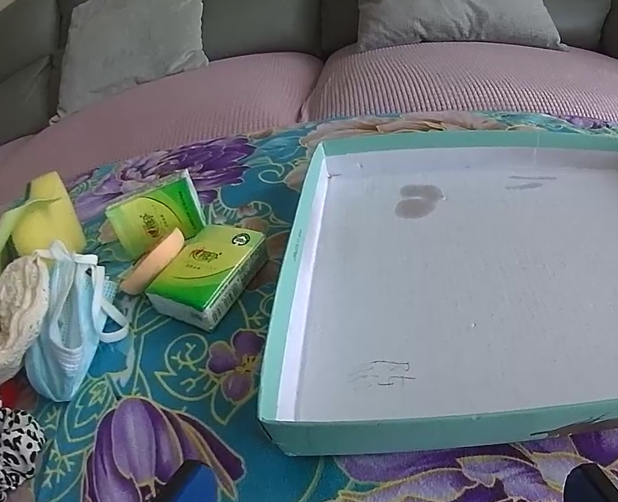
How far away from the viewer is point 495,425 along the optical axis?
0.12 metres

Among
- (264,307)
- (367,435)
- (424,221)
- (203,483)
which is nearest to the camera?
(203,483)

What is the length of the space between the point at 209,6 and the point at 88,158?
581 millimetres

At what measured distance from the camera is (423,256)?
23.1 cm

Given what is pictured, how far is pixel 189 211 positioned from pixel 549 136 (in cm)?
27.2

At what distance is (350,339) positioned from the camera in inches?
7.74

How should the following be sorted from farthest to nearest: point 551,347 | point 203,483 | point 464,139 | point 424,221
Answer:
point 464,139
point 424,221
point 551,347
point 203,483

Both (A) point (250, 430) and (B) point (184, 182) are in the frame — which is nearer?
(A) point (250, 430)

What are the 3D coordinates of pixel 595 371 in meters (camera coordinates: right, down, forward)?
(0.128, 0.049, 0.150)

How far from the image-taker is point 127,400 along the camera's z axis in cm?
19.9

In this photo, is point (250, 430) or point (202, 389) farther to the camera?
point (202, 389)

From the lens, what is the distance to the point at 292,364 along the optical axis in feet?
0.61

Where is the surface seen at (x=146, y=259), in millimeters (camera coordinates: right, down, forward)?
(-96, 1, 235)

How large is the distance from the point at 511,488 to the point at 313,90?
26.27 inches

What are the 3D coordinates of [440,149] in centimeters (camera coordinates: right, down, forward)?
(9.5, -7.9, 30.1)

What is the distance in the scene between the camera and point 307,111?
0.57 meters

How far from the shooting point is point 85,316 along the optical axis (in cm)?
20.8

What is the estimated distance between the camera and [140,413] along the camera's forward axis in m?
0.19

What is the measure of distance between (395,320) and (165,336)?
0.13 metres

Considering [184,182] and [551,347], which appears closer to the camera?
[551,347]

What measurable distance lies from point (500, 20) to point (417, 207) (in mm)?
653

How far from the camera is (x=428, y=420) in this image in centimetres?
12.7
